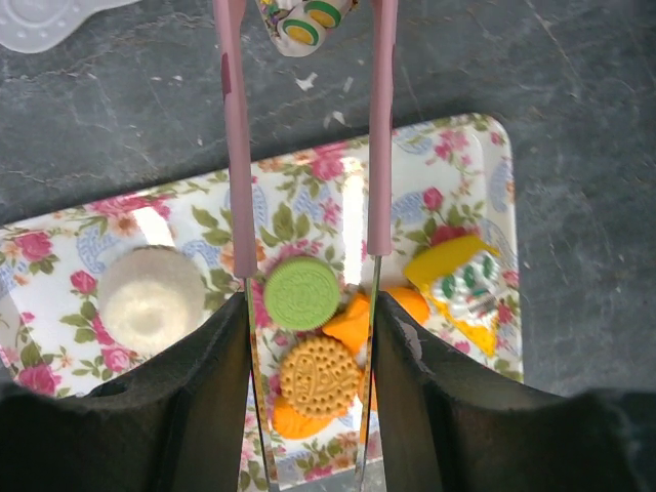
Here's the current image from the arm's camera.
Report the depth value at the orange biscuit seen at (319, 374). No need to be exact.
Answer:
It's roughly 0.26 metres from the lens.
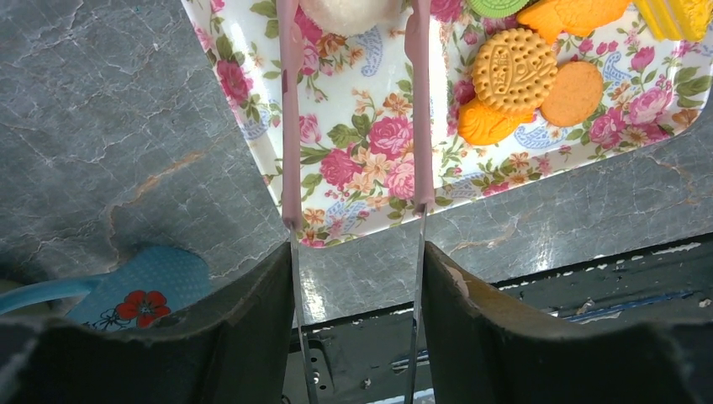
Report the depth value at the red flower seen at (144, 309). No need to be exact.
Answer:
It's roughly 0.19 metres from the lens.
